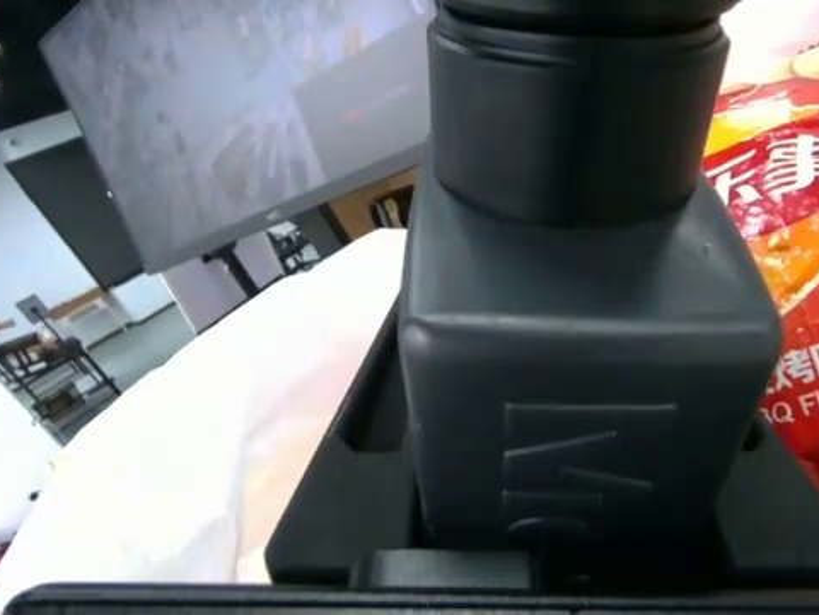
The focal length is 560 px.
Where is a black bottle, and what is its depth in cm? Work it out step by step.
Position in the image: (591, 339)
Edge pixels: (405, 274), (758, 274)
Apparent size = 758 - 405 = 353 px
Real size: about 3.8 cm
Distance = focal length * real size / apparent size = 560 * 3.8 / 353 = 6.0 cm
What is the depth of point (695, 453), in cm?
6.4
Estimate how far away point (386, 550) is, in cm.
6.8
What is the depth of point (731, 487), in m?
0.08
